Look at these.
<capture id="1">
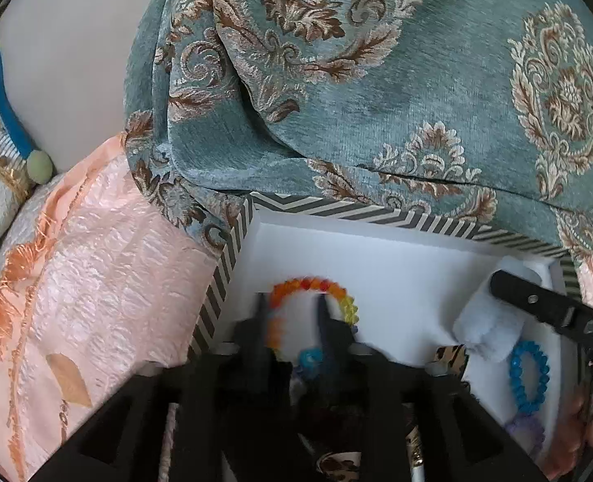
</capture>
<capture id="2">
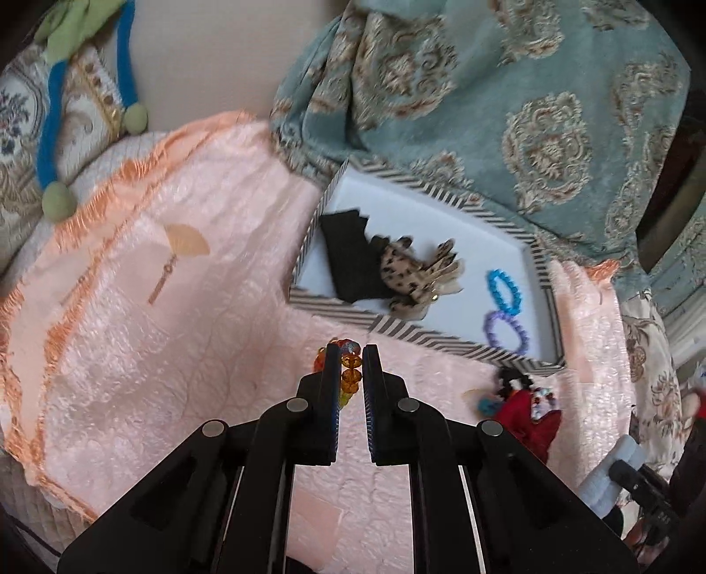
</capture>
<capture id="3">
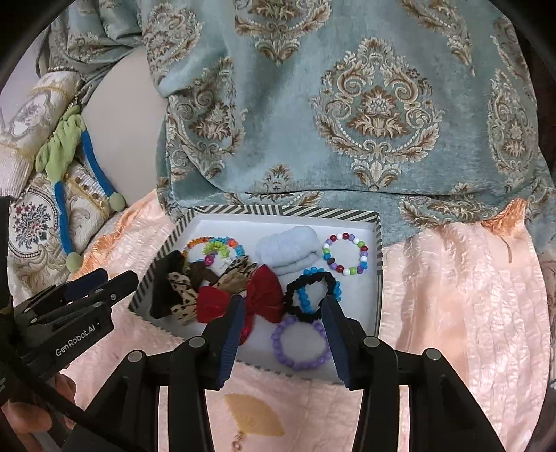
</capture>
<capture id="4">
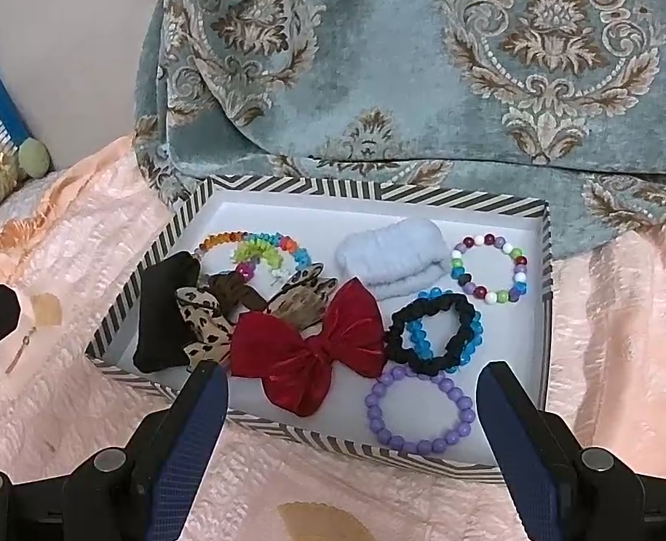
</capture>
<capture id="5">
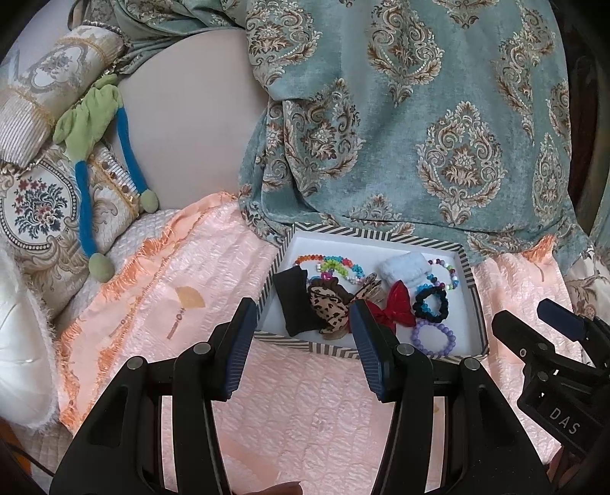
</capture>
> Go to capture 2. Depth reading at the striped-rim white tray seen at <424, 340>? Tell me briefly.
Estimated at 244 mm.
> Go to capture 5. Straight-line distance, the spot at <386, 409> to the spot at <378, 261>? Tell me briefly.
I get 249 mm.
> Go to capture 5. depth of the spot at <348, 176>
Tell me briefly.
Close to 444 mm.
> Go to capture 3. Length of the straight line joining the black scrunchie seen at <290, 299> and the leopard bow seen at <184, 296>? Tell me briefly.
About 133 mm.
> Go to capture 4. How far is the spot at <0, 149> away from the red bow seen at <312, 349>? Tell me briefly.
I'd say 733 mm.
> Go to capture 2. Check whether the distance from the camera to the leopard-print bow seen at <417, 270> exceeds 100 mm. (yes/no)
yes
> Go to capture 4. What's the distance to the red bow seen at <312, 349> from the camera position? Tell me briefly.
Roughly 301 mm from the viewpoint.
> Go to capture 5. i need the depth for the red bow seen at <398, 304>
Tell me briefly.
The red bow seen at <398, 304> sits about 309 mm away.
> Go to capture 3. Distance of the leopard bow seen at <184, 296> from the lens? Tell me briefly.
248 mm from the camera.
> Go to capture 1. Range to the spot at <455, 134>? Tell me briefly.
About 183 mm from the camera.
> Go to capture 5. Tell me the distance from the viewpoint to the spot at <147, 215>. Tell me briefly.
Looks like 626 mm.
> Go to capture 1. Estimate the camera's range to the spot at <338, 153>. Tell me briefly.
Roughly 215 mm from the viewpoint.
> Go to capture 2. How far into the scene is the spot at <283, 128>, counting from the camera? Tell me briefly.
346 mm.
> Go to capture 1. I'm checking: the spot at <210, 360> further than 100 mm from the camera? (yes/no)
no
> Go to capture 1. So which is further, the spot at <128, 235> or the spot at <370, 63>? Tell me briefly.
the spot at <128, 235>
